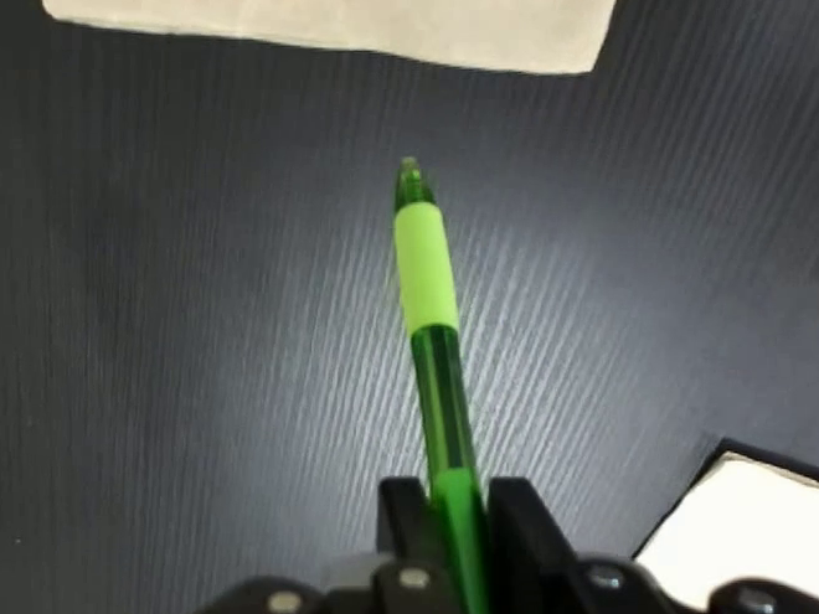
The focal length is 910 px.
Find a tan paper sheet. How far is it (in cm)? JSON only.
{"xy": [531, 31], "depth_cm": 26.4}
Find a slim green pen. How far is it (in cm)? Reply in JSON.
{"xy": [421, 227], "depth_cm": 18.9}
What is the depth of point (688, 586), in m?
0.39
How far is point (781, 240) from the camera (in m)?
0.30
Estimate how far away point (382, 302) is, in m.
0.33
